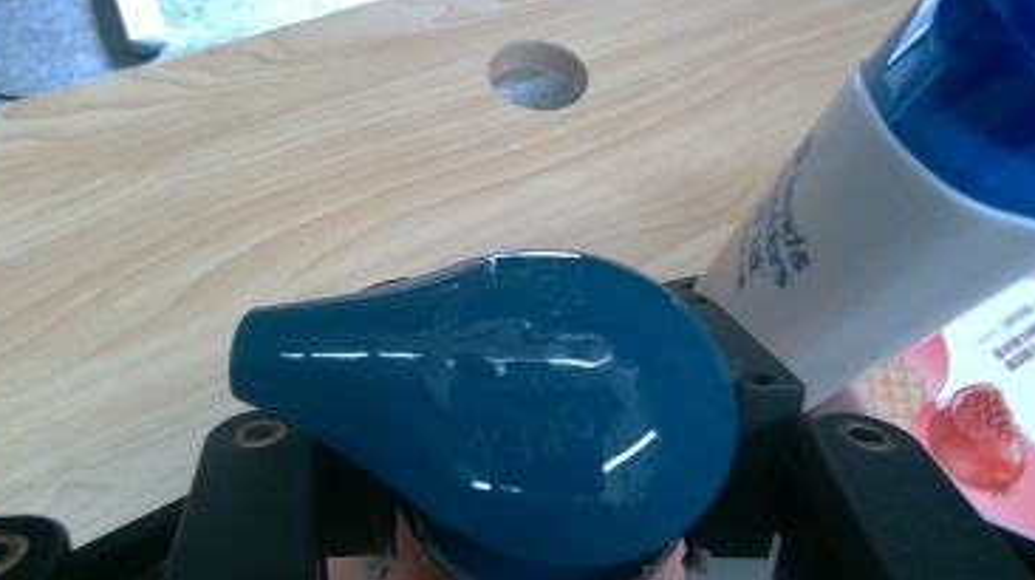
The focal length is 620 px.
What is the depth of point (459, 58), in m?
0.308
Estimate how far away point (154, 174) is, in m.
0.263
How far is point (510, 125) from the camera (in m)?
0.288
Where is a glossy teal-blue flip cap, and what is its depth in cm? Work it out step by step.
Position in the image: (513, 380)
Edge pixels: (333, 297), (715, 488)
Apparent size = √((715 - 333)² + (488 - 297)²) = 427 px
Physical size ≈ 5.2 cm
Distance = focal length · physical size / apparent size = 620 · 5.2 / 427 = 7.6 cm
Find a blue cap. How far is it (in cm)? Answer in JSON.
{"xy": [965, 74], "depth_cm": 8.3}
